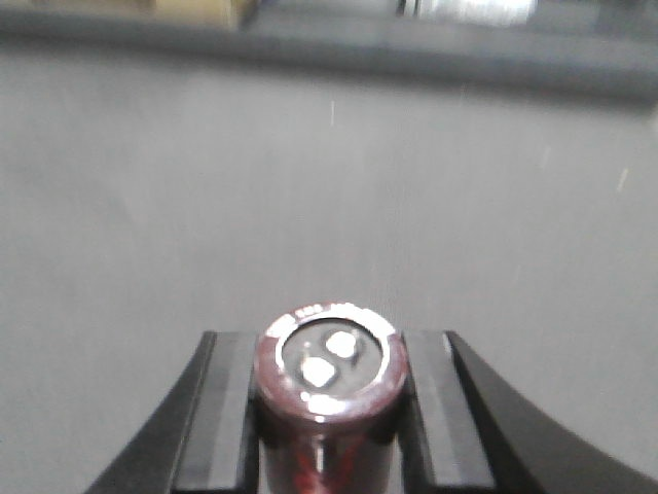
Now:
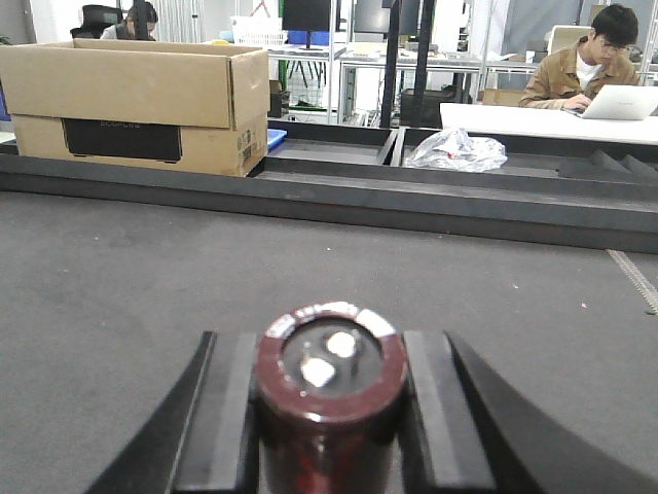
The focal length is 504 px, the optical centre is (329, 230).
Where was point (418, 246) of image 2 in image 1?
[437, 102]
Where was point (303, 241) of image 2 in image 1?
[304, 98]
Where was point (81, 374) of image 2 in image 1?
[59, 255]
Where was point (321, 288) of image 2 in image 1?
[325, 154]
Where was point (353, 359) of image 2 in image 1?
moved
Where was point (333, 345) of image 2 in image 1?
moved
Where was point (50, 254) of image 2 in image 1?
[16, 118]
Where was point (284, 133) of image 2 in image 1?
out of view
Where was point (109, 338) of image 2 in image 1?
[88, 213]
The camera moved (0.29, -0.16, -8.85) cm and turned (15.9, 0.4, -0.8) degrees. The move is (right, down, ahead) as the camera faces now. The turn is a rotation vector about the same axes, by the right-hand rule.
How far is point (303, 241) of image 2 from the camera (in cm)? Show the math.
Same point in image 1: (304, 98)
Lens distortion: small
Without the rotation = (304, 98) rotated by (-15.9, -0.4, 0.8) degrees = (302, 240)
Parallax in x = 302 − 303 = -1 px, too small to triangulate
Depth ≈ 89.9 cm
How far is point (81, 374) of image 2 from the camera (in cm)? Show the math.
Same point in image 1: (59, 255)
Lens distortion: small
Without the rotation = (59, 255) rotated by (-15.9, -0.4, 0.8) degrees = (38, 397)
Parallax in x = 38 − 81 = -43 px
Pixels from centre = 38 − 329 = -291 px
Depth = (focal length × move right − pixels from centre × move ahead) ÷ parallax = (504 × 0.29 − (-291) × (-8.85)) ÷ (-43) = (146.16 − 2575.35) ÷ (-43) = -2429.19 ÷ (-43) = 56.5 cm
